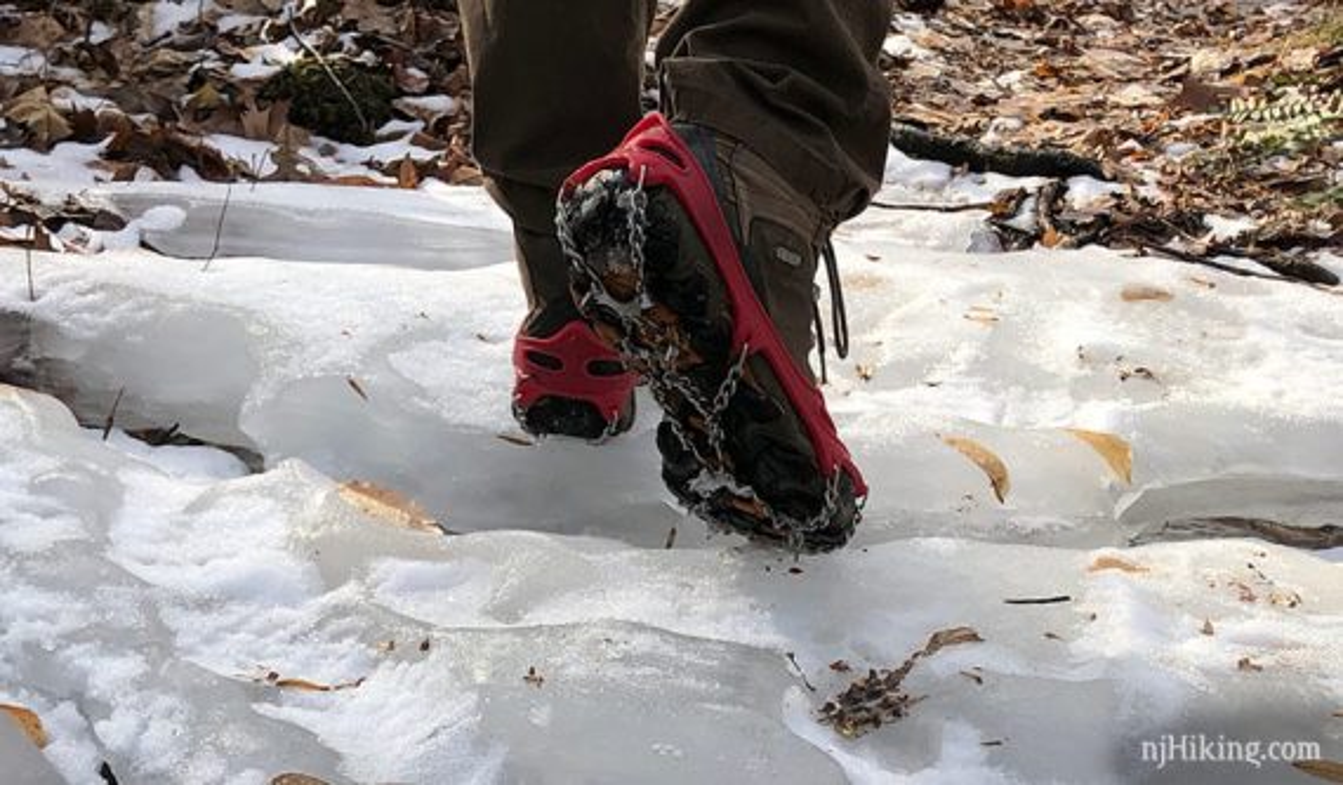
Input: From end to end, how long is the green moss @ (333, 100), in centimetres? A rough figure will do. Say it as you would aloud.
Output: sixteen centimetres
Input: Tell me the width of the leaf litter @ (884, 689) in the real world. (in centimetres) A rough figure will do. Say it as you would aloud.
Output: four centimetres
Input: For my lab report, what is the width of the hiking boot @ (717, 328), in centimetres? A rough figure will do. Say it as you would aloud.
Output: thirteen centimetres
